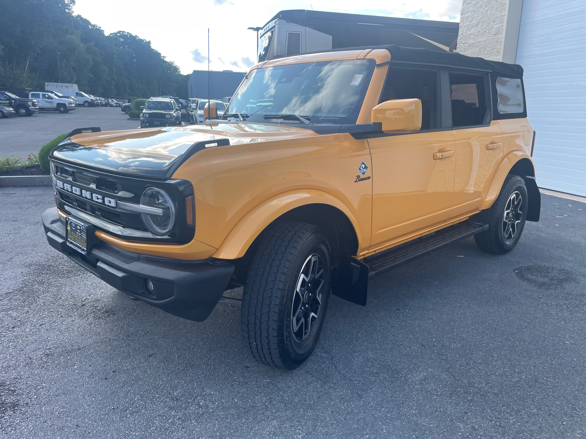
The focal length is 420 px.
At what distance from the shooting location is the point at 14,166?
8492mm

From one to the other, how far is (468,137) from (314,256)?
2064mm

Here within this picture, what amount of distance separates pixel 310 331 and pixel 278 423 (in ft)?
2.24

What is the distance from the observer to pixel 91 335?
2.92 meters

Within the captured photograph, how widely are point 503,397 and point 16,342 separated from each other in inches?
121

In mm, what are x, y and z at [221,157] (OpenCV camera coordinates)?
(-366, -319, 2145)

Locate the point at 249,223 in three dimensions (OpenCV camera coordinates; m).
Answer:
(-0.23, 0.02, 2.20)

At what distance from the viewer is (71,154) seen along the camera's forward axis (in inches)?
106

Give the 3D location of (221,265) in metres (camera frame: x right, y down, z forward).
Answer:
(-0.37, 0.24, 2.18)

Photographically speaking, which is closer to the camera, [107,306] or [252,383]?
[252,383]

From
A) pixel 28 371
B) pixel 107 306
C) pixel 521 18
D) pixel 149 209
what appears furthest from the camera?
pixel 521 18

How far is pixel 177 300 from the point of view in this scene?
81.4 inches

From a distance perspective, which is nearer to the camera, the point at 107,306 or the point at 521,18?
the point at 107,306

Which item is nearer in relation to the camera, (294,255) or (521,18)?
(294,255)

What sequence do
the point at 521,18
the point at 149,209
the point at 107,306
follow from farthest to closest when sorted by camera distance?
the point at 521,18
the point at 107,306
the point at 149,209

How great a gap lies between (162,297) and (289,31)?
8416 millimetres

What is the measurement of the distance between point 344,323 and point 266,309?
41.4 inches

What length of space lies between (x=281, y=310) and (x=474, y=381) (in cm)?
126

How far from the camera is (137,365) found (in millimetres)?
2604

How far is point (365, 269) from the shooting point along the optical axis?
278cm

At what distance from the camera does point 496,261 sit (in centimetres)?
461

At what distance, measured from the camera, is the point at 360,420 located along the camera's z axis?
218 centimetres

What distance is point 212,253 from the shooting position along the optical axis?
2.17 metres
